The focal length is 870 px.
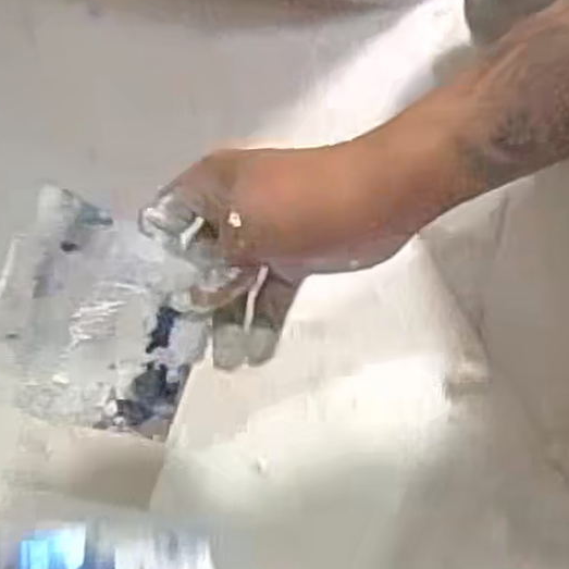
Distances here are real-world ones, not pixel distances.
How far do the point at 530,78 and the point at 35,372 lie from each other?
0.252 m

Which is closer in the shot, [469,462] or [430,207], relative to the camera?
[430,207]

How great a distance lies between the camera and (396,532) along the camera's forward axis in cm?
47.9

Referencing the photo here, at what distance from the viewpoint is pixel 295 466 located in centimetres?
48.8

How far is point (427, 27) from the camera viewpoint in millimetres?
639

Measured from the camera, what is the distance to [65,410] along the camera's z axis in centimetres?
40.1

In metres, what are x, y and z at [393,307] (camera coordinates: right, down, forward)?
(0.067, 0.014, 0.534)

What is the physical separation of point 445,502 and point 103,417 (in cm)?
20.4

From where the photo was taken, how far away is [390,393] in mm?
510

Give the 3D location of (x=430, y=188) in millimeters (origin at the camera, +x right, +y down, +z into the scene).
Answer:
(60, -39, 357)

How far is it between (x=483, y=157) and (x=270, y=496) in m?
0.229

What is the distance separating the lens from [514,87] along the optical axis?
13.58 inches

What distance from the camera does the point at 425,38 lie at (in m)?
0.632

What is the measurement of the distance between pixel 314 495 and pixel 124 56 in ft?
1.163

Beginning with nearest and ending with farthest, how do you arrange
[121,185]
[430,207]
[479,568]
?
[430,207], [479,568], [121,185]

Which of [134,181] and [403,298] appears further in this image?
[134,181]

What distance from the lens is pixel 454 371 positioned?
20.24 inches

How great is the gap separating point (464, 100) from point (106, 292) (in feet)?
0.592

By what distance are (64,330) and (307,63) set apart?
0.318 m

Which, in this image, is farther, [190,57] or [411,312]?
[190,57]

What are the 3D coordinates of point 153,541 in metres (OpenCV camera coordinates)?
(-0.049, 0.096, 0.323)

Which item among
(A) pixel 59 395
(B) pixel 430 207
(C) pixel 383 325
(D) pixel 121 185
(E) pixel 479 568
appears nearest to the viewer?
(B) pixel 430 207

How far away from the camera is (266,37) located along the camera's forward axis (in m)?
0.646
